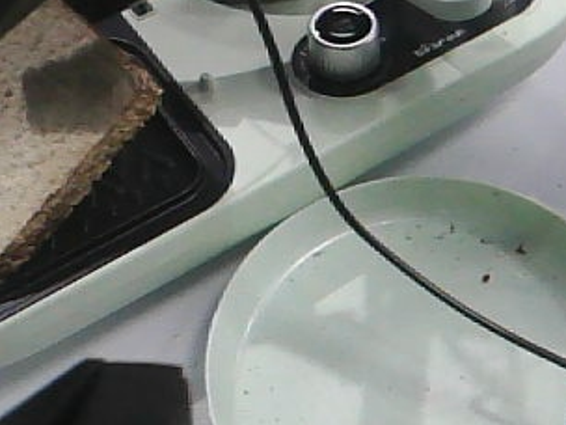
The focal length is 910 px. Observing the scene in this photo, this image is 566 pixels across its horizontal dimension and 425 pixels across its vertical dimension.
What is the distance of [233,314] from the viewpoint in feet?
1.331

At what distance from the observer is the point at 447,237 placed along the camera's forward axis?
429 mm

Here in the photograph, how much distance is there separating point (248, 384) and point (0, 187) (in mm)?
128

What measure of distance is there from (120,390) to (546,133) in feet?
1.305

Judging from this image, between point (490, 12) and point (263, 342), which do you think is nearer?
point (263, 342)

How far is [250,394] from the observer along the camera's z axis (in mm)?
392

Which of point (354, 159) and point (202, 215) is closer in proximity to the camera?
point (202, 215)

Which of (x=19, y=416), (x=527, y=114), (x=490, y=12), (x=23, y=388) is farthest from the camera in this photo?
(x=527, y=114)

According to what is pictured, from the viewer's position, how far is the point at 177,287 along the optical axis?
0.435m

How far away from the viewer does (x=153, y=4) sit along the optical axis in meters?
0.468

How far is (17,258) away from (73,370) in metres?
0.271

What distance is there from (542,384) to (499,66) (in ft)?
0.496

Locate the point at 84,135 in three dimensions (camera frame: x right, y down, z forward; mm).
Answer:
(-74, -29, 357)

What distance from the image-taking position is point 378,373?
0.391 meters

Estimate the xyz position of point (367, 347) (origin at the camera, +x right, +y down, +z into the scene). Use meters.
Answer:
(0.037, 0.059, 0.399)

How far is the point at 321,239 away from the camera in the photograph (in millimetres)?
430

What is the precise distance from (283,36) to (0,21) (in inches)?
6.00

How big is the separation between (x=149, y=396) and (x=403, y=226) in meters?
0.336

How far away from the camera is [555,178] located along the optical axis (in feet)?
1.479

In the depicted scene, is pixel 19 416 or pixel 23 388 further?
pixel 23 388

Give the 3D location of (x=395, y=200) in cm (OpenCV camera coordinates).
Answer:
(5.4, -0.6, 43.4)

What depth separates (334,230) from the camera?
43.2 cm

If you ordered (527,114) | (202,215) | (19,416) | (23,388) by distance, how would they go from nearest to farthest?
(19,416)
(202,215)
(23,388)
(527,114)
